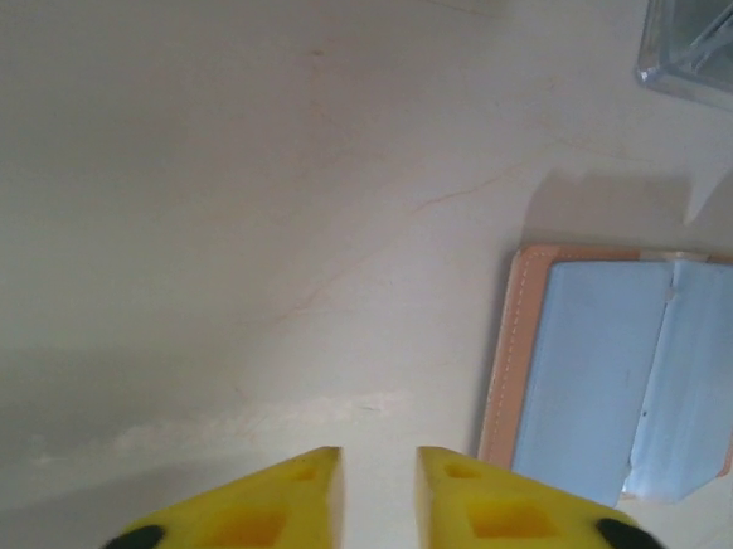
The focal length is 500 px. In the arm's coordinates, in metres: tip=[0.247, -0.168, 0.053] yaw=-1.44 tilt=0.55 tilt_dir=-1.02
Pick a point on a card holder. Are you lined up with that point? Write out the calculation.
Card holder: pixel (635, 364)
Where the gripper would land: (307, 397)
Error right in the image ≈ 0.117 m
Error up in the image ≈ -0.011 m (measured parallel to the ground, though from here the point appears above the landing spot)
Image right, in the arm's axes = (cos(yaw), sin(yaw)) = (cos(-1.44), sin(-1.44)) = (0.130, -0.991)
Image up, in the arm's axes = (-sin(yaw), cos(yaw)) = (0.991, 0.130)
Move = error right × image right + error up × image up = 0.117 × (0.130, -0.991) + (-0.011) × (0.991, 0.130) = (0.004, -0.117) m
New position = tip + move = (0.247, -0.168) + (0.004, -0.117) = (0.251, -0.285) m
Length of the move = √(0.004² + (-0.117)²) = 0.117 m
Lined up (within 0.02 m)? 0.117 ≥ 0.02, so no
